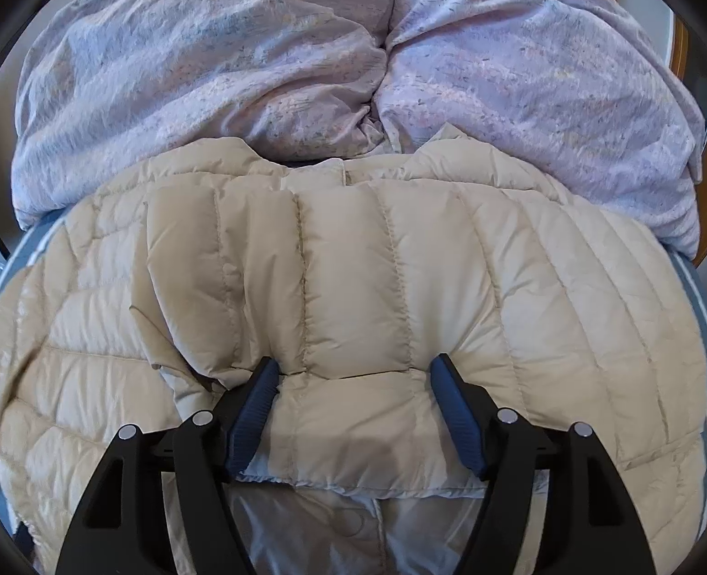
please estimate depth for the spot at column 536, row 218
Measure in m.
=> Maybe 0.163 m.
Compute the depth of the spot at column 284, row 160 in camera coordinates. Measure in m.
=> Somewhere near 0.226 m.
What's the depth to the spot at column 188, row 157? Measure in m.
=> Around 0.163 m.
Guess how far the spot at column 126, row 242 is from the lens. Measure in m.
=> It's roughly 0.126 m from the lens.
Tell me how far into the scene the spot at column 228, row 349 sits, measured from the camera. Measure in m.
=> Estimated at 0.090 m.
